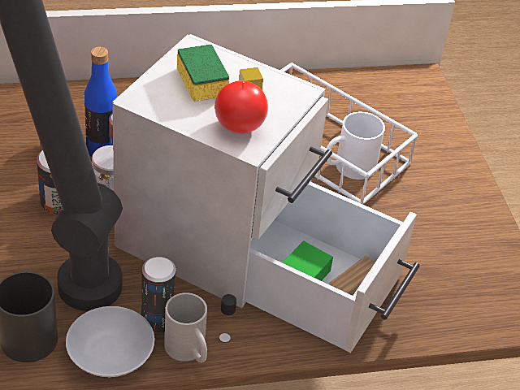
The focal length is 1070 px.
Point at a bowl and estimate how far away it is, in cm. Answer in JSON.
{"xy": [110, 341], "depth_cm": 172.2}
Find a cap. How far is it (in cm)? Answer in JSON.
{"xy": [228, 305], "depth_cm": 176.9}
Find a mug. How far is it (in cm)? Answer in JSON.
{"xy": [358, 143], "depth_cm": 199.5}
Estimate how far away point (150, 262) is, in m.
1.679
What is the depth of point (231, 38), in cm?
221.8
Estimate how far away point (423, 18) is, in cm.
227.3
